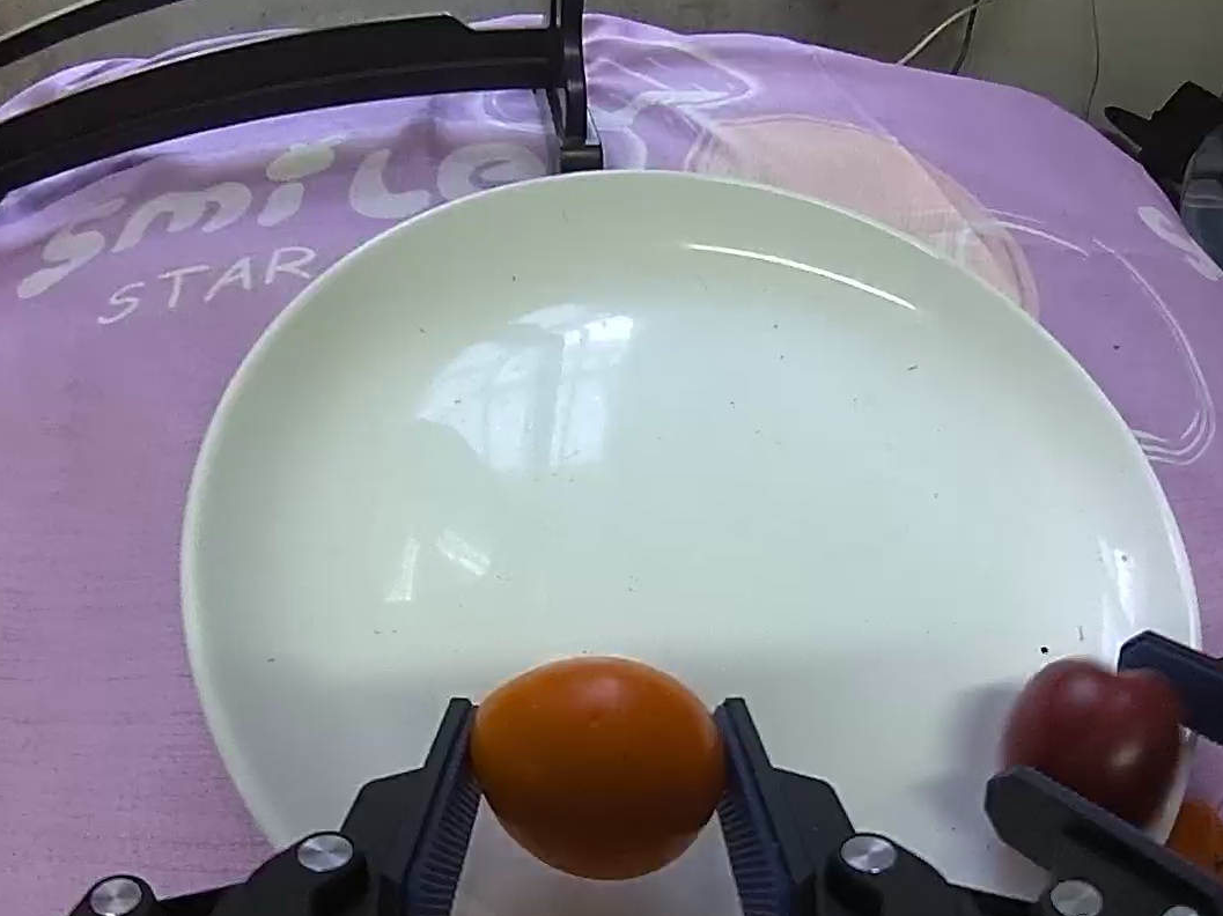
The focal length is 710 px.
Q: What depth direction, closer to the camera or farther from it, takes the orange tomato located at 595,756 to the white oval plate located at 723,433?
A: Farther.
Q: Compared with the white oval plate located at 723,433, is the orange tomato located at 595,756 down or up in the picture?
A: Down.
Q: Does the orange tomato located at 595,756 measure over 0.02 m across?
A: Yep.
